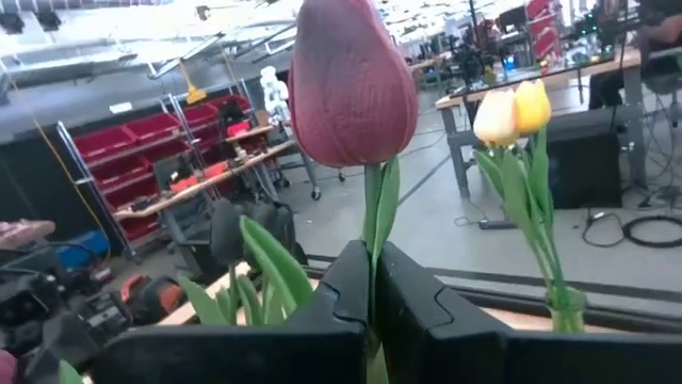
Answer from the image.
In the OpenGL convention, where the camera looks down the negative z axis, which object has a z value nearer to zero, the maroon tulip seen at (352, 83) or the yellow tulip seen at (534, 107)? the maroon tulip
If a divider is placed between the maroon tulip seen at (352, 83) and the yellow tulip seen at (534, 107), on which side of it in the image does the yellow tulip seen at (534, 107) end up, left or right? right
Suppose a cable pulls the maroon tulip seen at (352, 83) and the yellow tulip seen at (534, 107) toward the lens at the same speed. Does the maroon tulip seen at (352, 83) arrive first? yes
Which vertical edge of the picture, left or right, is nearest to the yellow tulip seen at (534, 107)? right
